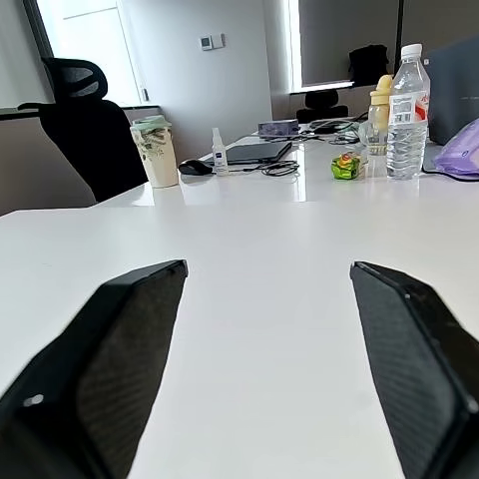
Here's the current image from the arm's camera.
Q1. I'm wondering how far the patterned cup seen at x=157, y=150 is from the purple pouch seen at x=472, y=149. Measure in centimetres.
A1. 65 cm

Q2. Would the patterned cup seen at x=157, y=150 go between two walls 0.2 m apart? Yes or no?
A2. yes

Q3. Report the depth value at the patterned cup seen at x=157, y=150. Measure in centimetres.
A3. 70 cm

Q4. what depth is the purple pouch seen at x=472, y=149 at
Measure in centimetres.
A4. 54 cm

